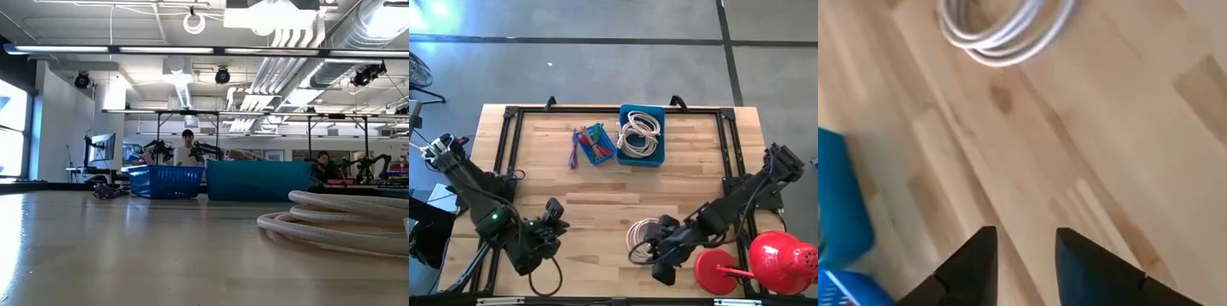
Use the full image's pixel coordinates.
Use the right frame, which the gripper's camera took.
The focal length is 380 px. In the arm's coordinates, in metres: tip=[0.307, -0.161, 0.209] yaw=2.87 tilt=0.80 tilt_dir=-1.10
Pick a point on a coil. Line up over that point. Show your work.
Coil: pixel (1004, 12)
Spot straight below the gripper: (1172, 259)
Gap right in the image ≈ -0.123 m
Gap up in the image ≈ 0.236 m
Image right, in the arm's axes = (cos(yaw), sin(yaw)) = (cos(2.87), sin(2.87)) = (-0.963, 0.268)
Image up, in the arm's axes = (-sin(yaw), cos(yaw)) = (-0.268, -0.963)
Move = gap right · image right + gap up · image up = -0.123 · (-0.963, 0.268) + 0.236 · (-0.268, -0.963) = (0.055, -0.260) m
Goal = tip + move = (0.307, -0.161) + (0.055, -0.260) = (0.362, -0.421) m
Distance to move = √(0.055² + (-0.260)²) = 0.266 m
Lined up before the move (within 0.02 m)? 0.266 ≥ 0.02, so no
